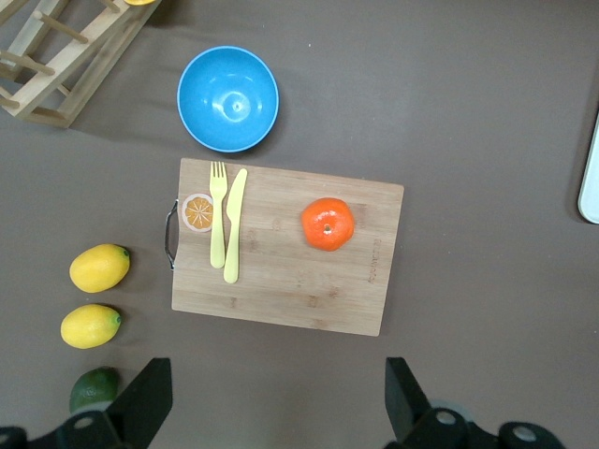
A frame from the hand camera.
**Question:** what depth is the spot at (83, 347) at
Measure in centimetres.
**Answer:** approximately 54.3 centimetres

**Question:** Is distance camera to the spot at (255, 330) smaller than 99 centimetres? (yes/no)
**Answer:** yes

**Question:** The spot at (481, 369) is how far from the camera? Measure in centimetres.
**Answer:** approximately 58.3 centimetres

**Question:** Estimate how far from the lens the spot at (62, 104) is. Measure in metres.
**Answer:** approximately 0.512 metres

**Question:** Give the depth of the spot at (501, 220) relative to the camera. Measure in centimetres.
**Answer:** approximately 54.3 centimetres

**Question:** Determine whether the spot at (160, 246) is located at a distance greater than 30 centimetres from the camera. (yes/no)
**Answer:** yes

